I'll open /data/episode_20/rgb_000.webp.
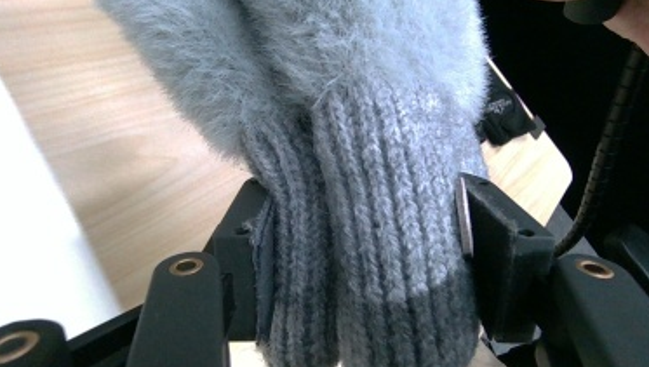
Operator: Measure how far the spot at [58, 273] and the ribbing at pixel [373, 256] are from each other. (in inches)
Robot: around 7.1 inches
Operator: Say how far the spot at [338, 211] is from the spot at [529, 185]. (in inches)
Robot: around 16.7 inches
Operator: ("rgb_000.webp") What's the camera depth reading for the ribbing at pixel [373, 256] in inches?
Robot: around 3.0 inches
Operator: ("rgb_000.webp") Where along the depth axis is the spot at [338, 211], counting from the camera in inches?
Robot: around 3.1 inches
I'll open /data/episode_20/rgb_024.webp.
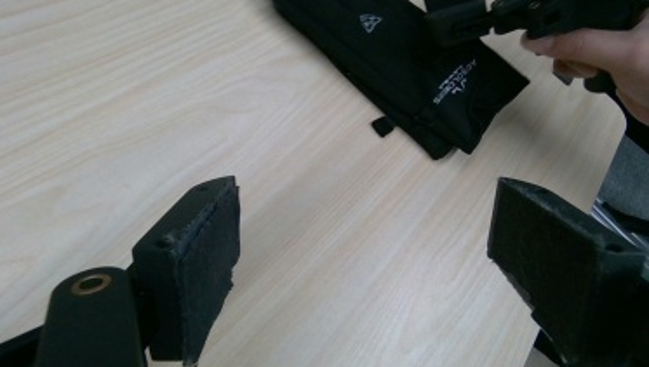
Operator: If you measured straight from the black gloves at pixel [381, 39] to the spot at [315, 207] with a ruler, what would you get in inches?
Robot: around 5.8 inches
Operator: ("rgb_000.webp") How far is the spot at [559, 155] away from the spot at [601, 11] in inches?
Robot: around 14.3 inches
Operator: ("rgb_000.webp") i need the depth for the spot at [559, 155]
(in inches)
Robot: around 19.6 inches
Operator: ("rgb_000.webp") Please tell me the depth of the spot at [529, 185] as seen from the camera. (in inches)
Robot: around 17.0 inches
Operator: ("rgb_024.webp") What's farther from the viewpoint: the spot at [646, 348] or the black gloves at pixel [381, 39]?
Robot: the black gloves at pixel [381, 39]
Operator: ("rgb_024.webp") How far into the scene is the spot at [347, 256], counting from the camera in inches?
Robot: around 8.9 inches
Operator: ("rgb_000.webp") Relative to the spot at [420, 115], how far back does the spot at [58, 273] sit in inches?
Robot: around 4.0 inches
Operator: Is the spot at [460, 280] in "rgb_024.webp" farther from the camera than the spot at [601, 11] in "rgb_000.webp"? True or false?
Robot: true
